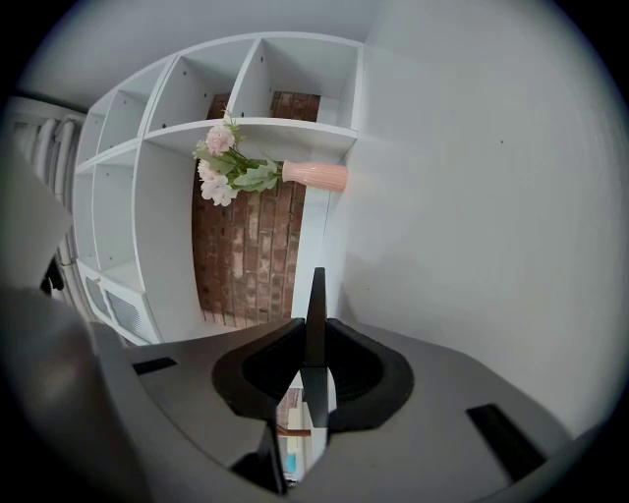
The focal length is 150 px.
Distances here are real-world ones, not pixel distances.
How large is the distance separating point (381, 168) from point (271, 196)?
0.468m

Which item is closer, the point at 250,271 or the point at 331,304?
the point at 331,304

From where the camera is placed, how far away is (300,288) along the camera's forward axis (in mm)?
549

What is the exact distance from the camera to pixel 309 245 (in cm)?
51.0

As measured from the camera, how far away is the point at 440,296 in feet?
0.237

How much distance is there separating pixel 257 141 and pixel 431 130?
1.135 feet

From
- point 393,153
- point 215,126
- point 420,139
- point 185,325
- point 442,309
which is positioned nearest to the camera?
point 442,309

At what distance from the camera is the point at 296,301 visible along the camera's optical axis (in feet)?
1.845

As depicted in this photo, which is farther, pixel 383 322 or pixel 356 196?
pixel 356 196

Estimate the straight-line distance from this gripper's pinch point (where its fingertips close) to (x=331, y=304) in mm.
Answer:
201

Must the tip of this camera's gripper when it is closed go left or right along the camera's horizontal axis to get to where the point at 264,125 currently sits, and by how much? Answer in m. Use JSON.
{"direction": "left", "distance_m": 0.086}

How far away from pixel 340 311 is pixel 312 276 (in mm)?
307

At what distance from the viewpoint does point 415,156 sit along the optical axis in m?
0.101

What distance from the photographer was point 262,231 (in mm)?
569

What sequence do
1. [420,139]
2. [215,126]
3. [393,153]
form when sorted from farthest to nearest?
[215,126] → [393,153] → [420,139]

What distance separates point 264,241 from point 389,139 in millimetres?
536

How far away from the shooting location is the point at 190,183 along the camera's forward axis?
416 mm

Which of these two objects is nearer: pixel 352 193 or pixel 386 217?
pixel 386 217

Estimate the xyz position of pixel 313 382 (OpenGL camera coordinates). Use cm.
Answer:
(-0.2, -9.9, -8.7)

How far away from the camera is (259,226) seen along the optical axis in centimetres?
56.3

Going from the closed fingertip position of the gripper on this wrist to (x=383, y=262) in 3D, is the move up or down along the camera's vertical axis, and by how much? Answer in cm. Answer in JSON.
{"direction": "up", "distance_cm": 3.8}

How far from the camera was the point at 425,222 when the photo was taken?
0.303ft

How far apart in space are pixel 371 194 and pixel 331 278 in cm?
20.3

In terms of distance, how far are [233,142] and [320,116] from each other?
1.268ft

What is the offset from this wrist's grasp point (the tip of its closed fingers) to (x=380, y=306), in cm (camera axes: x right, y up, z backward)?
(7.0, -0.4, -2.6)

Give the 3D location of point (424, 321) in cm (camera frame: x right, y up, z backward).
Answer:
(7.2, -4.9, -8.0)

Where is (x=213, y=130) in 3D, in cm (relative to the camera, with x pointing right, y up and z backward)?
(-15.0, 17.3, -15.8)
